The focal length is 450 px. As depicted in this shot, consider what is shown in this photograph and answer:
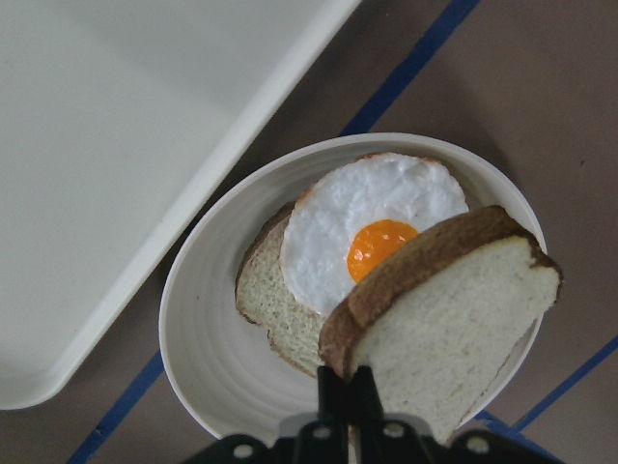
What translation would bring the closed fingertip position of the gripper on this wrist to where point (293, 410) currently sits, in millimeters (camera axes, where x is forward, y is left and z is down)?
(106, 22, 48)

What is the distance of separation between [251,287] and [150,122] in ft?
0.287

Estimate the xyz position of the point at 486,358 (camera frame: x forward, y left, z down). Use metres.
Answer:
(0.184, -0.072, 0.052)

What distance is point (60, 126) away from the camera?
188 mm

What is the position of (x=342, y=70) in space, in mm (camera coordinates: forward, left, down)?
(198, -14, -71)

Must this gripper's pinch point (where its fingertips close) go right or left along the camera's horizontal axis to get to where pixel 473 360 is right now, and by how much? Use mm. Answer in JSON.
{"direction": "right", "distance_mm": 54}

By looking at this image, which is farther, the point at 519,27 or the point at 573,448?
the point at 573,448

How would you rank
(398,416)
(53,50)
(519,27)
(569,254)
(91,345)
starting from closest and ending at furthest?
(398,416), (53,50), (519,27), (91,345), (569,254)

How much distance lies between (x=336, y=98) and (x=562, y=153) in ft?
0.410

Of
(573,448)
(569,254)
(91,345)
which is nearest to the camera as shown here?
(91,345)

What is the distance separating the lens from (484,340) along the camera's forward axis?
177 mm

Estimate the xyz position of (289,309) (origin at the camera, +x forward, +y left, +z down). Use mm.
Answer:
(224, 11, 39)

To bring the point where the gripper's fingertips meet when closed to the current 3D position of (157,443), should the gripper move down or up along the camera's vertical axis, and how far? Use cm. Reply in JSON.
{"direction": "down", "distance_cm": 6.9}

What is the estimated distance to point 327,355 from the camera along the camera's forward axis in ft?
0.509

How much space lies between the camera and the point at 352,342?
148 millimetres

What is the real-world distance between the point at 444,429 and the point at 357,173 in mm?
116

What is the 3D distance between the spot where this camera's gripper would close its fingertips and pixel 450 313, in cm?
4.8

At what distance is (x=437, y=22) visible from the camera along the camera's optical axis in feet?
0.645

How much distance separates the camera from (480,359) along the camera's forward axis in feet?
0.598

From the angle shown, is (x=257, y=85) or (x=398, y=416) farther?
(x=257, y=85)

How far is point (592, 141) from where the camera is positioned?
0.233 m

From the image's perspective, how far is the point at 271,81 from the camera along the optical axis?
19.3 centimetres

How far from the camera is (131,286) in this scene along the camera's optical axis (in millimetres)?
216

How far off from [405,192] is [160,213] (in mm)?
113

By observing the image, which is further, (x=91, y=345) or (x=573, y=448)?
(x=573, y=448)

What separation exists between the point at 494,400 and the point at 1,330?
297 mm

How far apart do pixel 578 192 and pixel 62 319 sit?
0.917ft
